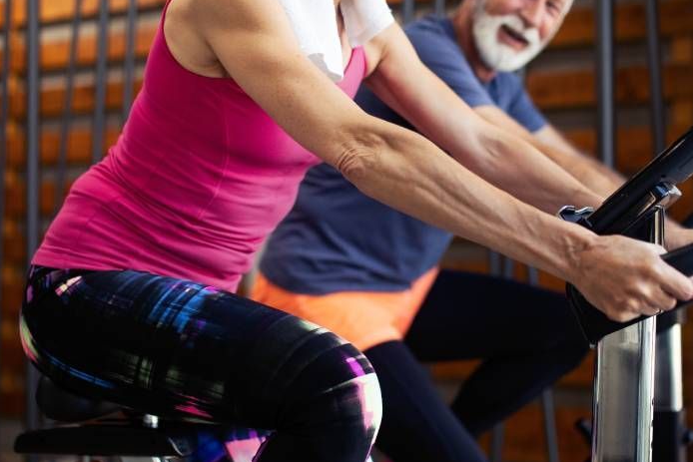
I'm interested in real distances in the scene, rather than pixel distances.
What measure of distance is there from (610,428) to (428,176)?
33 cm

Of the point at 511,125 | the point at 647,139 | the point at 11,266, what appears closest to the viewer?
the point at 511,125

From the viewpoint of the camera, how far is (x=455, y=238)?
3985mm

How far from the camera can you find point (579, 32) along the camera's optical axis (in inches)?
155

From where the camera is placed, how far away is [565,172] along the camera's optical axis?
1430 millimetres

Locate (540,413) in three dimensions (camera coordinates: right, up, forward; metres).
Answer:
(0.75, -0.70, 3.92)

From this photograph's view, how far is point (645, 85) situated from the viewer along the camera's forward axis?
374cm

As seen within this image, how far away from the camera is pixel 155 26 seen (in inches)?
198

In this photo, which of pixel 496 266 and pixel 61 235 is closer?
pixel 61 235

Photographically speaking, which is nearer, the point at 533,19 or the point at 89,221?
the point at 89,221

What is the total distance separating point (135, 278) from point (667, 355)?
2.57ft

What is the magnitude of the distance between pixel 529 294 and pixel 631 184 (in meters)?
0.75

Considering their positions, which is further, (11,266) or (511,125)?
(11,266)

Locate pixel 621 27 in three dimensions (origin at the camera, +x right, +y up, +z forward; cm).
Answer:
(104, 77, 381)

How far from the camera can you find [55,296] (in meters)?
1.21

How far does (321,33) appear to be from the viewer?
124 centimetres

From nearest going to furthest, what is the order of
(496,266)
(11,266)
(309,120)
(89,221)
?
(309,120) < (89,221) < (496,266) < (11,266)

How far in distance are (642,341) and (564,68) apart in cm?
312

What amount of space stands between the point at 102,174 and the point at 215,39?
0.29 meters

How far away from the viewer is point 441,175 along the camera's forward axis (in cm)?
100

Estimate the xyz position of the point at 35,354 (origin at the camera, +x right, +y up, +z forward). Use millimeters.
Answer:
(-379, -151, 1254)

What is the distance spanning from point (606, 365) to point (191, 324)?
0.44m

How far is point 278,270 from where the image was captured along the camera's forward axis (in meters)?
1.64
